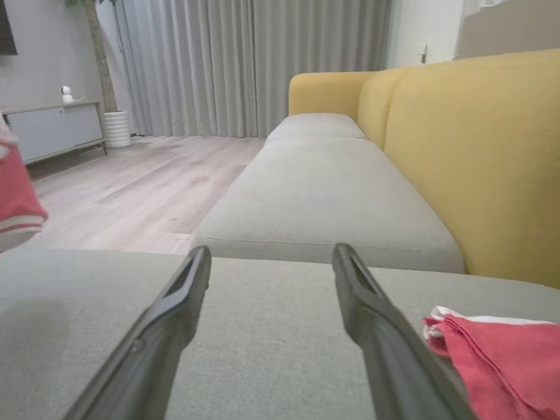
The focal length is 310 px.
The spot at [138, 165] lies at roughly 2.560 m from the camera.
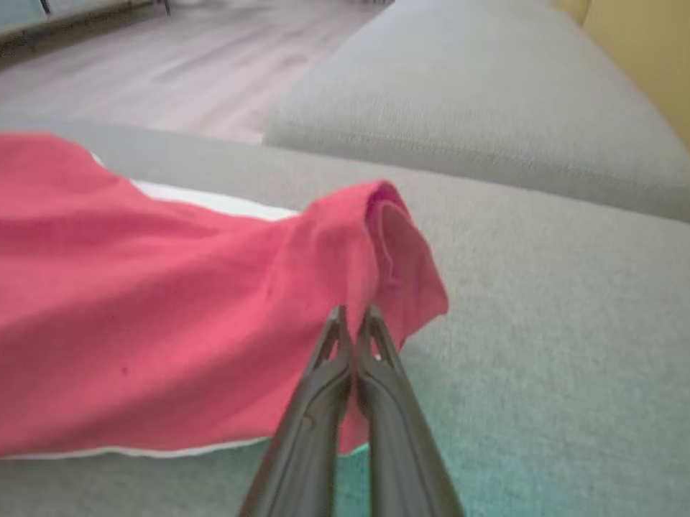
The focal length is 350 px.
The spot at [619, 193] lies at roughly 0.380 m from the camera.
